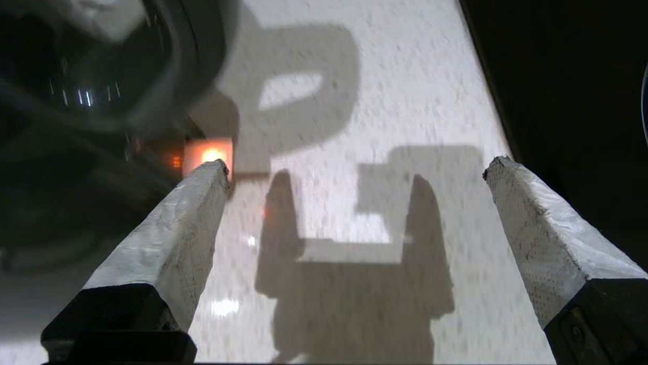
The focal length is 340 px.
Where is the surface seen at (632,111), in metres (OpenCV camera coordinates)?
(0.165, -0.038, 0.181)

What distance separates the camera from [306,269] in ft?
0.570

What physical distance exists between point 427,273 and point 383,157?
6.6 cm

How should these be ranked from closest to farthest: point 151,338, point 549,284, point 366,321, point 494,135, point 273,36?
point 151,338
point 549,284
point 366,321
point 494,135
point 273,36

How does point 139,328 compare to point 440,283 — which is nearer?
point 139,328

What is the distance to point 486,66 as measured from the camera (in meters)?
0.199

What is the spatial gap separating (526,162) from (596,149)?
0.119ft

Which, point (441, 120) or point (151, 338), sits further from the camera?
point (441, 120)

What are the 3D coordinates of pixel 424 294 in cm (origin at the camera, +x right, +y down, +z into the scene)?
(4.9, 5.4, 16.4)

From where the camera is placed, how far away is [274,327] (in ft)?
0.541

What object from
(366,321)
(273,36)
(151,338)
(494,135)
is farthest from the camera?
(273,36)

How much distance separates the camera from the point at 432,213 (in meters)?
0.178

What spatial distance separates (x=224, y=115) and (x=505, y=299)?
7.17 inches

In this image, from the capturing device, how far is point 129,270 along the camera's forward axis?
0.265 ft

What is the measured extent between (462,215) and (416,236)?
2.7 centimetres

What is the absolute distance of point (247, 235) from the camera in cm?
18.3

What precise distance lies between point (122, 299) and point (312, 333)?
0.355ft

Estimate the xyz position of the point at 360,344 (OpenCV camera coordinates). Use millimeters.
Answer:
(17, 76, 159)

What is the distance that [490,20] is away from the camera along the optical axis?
210 mm

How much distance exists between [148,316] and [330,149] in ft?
0.446

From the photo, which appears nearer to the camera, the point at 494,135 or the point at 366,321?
the point at 366,321

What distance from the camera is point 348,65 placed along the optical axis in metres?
0.212

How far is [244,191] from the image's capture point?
0.192 meters
